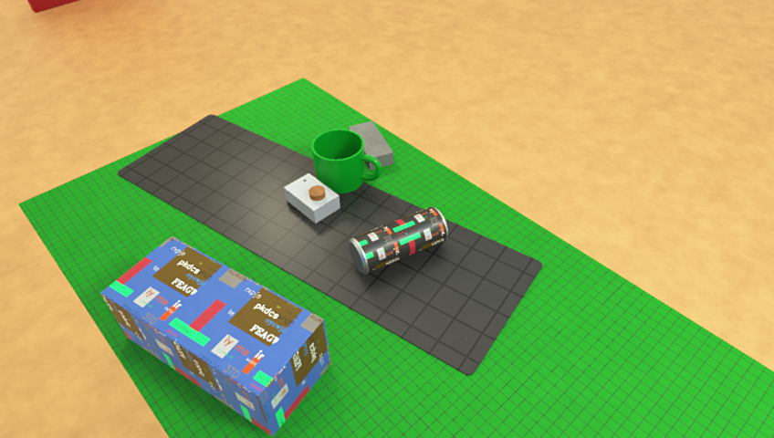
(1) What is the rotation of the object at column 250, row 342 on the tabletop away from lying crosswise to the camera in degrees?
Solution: 32
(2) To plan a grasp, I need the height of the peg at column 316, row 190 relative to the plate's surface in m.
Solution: 0.01
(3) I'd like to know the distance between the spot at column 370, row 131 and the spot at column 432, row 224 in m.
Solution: 0.27
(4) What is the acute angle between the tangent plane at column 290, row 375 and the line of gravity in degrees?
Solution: 0
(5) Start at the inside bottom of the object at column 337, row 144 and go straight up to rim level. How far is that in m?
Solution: 0.06
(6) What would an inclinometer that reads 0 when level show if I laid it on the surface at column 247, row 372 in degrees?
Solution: 0
